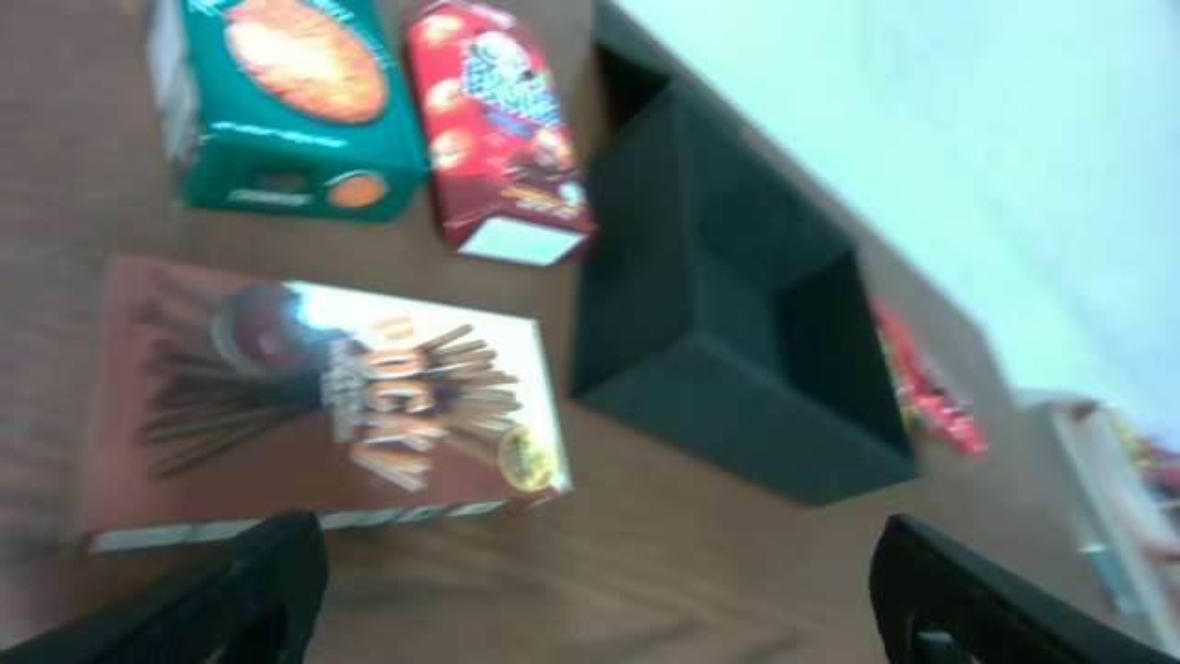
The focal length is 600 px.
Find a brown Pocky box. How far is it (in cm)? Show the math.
Pixel: (338, 403)
Endpoints: (97, 400), (562, 453)
Size in pixels = √((562 - 97)² + (453 - 400)²) = 468 px
Real size ≈ 14.8 cm
Distance from the camera = focal length · real size / size in pixels = 600 · 14.8 / 468 = 19.0 cm
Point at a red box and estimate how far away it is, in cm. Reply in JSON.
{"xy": [509, 192], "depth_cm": 26.7}
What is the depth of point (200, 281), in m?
0.179
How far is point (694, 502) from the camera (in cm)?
32.1
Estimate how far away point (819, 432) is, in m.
0.299
